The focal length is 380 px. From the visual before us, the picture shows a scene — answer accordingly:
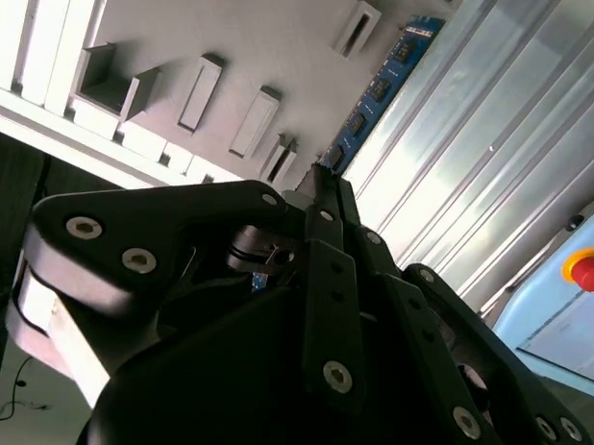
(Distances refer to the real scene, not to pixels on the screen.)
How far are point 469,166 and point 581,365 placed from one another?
271mm

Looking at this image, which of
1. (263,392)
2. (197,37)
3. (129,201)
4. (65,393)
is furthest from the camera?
(65,393)

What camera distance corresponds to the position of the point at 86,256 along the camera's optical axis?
0.227ft

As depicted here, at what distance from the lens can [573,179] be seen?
0.333m

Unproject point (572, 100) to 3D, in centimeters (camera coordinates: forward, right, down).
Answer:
(29.9, 22.0, -9.8)

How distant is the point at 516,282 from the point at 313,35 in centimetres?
31.1

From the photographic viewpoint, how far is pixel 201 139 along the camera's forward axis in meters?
0.305

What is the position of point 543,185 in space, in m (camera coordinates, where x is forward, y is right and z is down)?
(0.335, 0.220, -0.033)

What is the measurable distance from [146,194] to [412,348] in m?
0.070

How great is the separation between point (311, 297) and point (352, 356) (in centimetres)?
1.5

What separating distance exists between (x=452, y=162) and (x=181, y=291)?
28.8 cm

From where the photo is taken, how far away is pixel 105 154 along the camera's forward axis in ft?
1.048

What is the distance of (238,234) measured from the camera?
0.109 metres

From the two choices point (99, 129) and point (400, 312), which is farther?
point (99, 129)

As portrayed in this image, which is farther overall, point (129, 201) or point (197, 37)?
point (197, 37)

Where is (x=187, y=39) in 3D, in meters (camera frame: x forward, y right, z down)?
(0.269, -0.078, -0.130)

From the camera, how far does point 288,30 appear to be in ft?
0.876

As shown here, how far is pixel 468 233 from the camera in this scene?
0.358m

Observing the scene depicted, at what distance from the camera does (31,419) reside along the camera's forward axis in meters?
1.625

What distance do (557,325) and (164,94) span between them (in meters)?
0.414

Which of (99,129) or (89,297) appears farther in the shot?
(99,129)

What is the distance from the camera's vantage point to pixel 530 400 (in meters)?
0.089

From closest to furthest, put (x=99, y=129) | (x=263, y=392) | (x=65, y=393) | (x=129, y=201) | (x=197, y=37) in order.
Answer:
(x=263, y=392) < (x=129, y=201) < (x=197, y=37) < (x=99, y=129) < (x=65, y=393)
